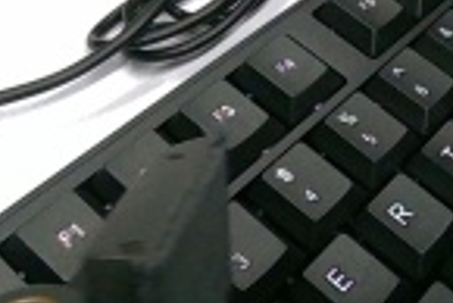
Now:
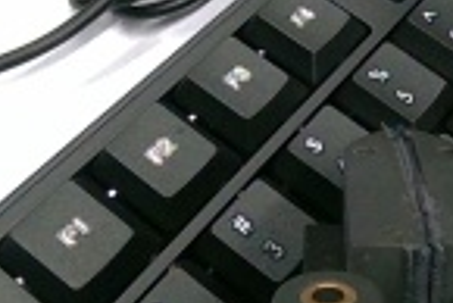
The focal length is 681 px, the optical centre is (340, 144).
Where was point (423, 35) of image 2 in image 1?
[391, 88]
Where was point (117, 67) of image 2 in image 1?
[124, 101]
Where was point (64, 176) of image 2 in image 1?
[67, 187]
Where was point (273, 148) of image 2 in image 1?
[250, 176]
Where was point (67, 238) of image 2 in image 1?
[64, 239]
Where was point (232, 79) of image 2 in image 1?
[219, 115]
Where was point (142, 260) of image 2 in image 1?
hidden
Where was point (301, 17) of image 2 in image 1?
[284, 66]
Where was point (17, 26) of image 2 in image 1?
[39, 62]
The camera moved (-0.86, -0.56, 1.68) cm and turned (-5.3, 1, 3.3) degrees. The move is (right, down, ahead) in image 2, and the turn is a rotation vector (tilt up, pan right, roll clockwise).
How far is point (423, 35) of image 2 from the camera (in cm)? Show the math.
Match in image 1: (391, 88)
Lens distortion: small
With the camera's turn undone = (391, 88) rotated by (5.3, -1, -3.3) degrees = (374, 21)
Disparity in x = 374 - 423 = -49 px
Pixels from centre = 374 - 340 = 34 px
Depth = (focal length * move right - pixels from centre * move ahead) / disparity = (681 * (-0.86) - 34 * 1.68) / (-49) = (-585.66 - 57.12) / (-49) = -642.78 / (-49) = 13.1 cm
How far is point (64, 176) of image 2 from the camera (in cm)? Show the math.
Match in image 1: (67, 187)
Lens distortion: small
With the camera's turn undone = (67, 187) rotated by (5.3, -1, -3.3) degrees = (55, 140)
Disparity in y = 140 - 176 = -36 px
Pixels from centre = 140 - 144 = -4 px
Depth = (focal length * move down - pixels from centre * move ahead) / disparity = (681 * (-0.56) - (-4) * 1.68) / (-36) = (-381.36 - (-6.72)) / (-36) = -374.64 / (-36) = 10.4 cm
